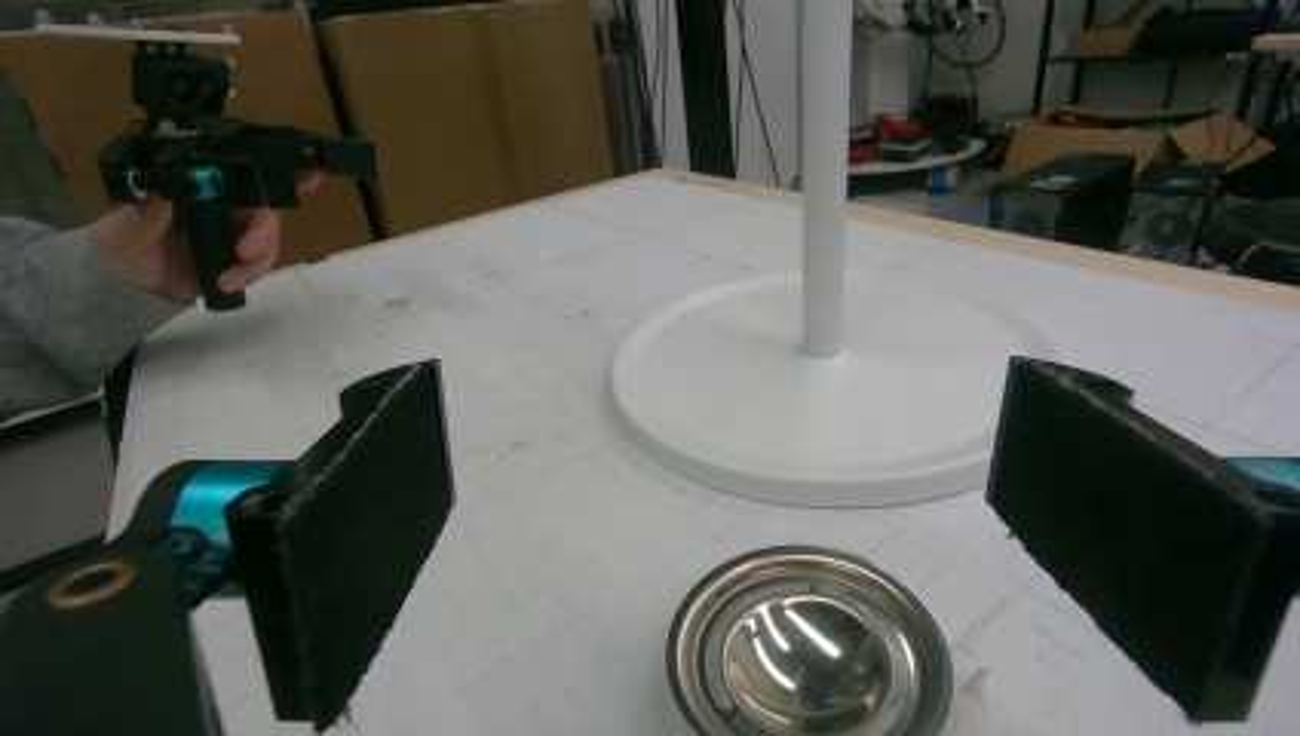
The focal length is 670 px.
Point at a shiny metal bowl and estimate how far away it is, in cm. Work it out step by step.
Position in the image: (804, 639)
Edge pixels: (669, 640), (942, 640)
Size in pixels = 942 - 669 = 273 px
Actual size ≈ 7.1 cm
Depth = focal length * actual size / size in pixels = 670 * 7.1 / 273 = 17.4 cm
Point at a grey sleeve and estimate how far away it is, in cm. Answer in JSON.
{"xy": [78, 314], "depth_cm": 40.2}
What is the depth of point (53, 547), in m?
1.321
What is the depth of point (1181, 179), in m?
1.460
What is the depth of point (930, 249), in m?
0.456
